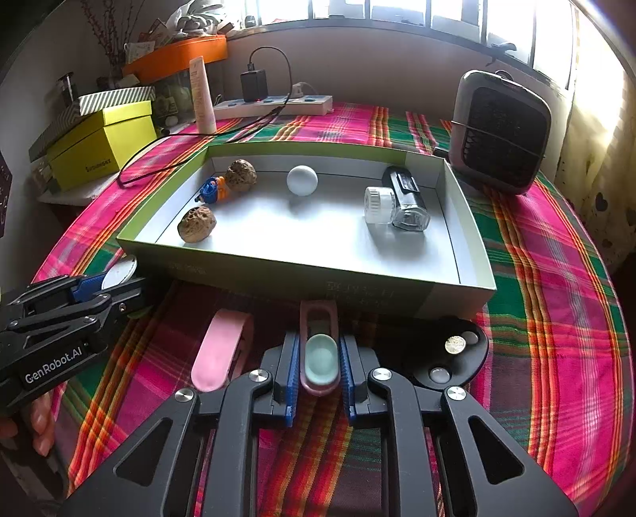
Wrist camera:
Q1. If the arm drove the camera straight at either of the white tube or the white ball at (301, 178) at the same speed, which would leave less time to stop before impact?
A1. the white ball

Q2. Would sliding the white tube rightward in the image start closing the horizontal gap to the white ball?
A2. yes

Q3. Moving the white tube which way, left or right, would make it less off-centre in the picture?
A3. right

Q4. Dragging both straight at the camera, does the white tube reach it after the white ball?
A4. yes

